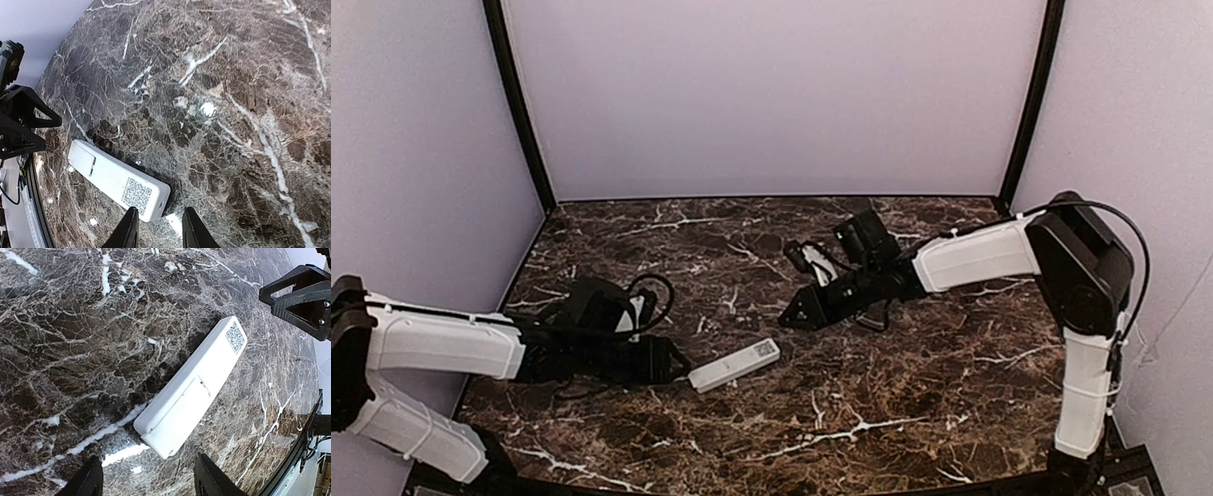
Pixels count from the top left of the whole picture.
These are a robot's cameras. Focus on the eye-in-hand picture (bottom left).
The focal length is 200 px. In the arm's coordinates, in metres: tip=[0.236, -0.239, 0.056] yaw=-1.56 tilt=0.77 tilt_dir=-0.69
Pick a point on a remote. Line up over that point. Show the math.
Remote: at (195, 388)
Spot straight below the gripper: (115, 444)
Offset right in the picture ≈ 0.055 m
Offset up in the picture ≈ 0.039 m
Picture right, in the arm's axes = (cos(yaw), sin(yaw)) = (cos(-1.56), sin(-1.56)) = (0.011, -1.000)
Picture up, in the arm's axes = (-sin(yaw), cos(yaw)) = (1.000, 0.011)
Move = offset right · picture right + offset up · picture up = 0.055 · (0.011, -1.000) + 0.039 · (1.000, 0.011) = (0.040, -0.055) m
Target = tip + move = (0.236, -0.239) + (0.040, -0.055) = (0.276, -0.294) m
Length of the move = √(0.040² + (-0.055)²) = 0.068 m
Already lined up (within 0.02 m)? 0.068 ≥ 0.02, so no
